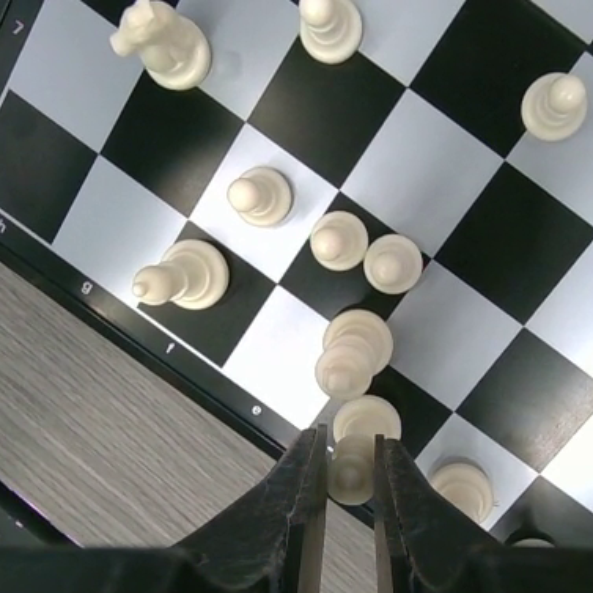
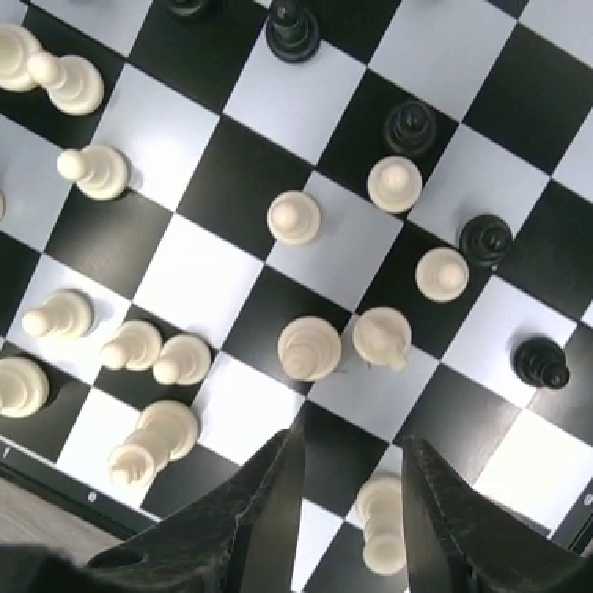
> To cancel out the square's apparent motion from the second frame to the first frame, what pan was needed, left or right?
right
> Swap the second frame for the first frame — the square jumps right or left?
right
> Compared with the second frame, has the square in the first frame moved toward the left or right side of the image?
right
